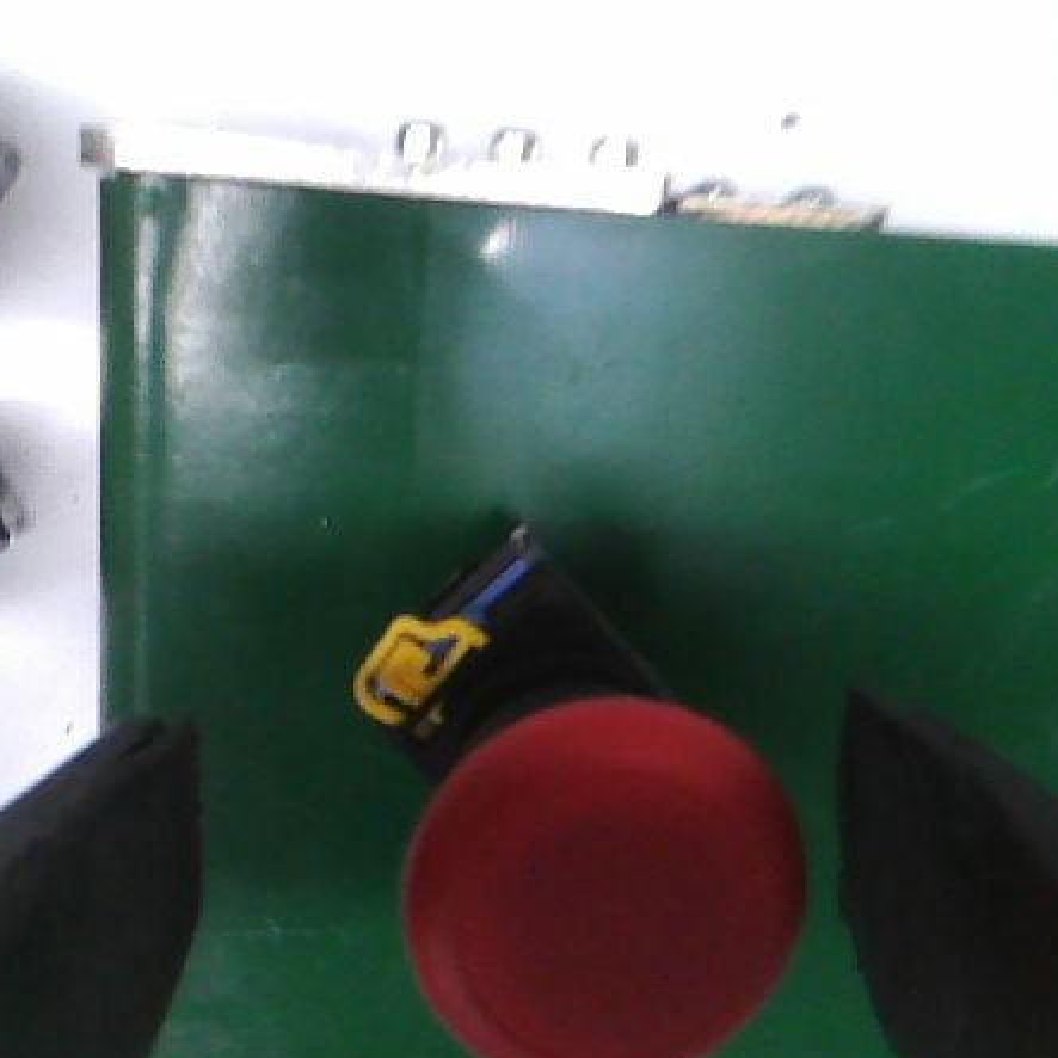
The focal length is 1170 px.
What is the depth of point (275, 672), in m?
0.176
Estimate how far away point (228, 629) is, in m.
0.174
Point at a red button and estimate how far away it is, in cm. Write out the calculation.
Pixel: (607, 877)
Endpoints: (407, 892), (803, 892)
Span in the image = 803 - 407 = 396 px
True span ≈ 4.0 cm
Depth = focal length * true span / span in the image = 1170 * 4.0 / 396 = 11.8 cm
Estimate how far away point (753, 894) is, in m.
0.115
